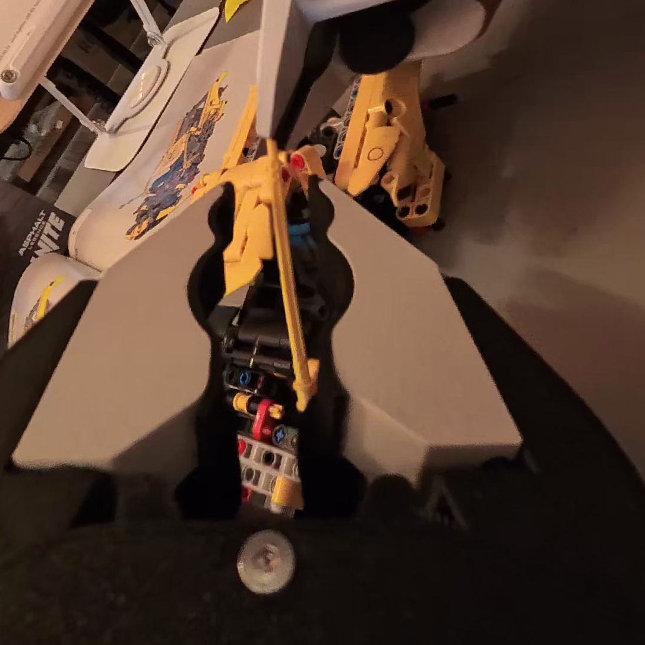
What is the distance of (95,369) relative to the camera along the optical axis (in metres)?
0.075

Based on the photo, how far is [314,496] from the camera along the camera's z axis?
175 mm

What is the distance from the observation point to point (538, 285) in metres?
0.171

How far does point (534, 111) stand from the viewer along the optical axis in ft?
0.632

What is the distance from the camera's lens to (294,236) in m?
0.166

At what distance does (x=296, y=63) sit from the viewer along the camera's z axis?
0.137 m

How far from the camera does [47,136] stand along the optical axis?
3.118 m

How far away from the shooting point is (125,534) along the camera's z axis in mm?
55

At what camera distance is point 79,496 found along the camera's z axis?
6.2 centimetres
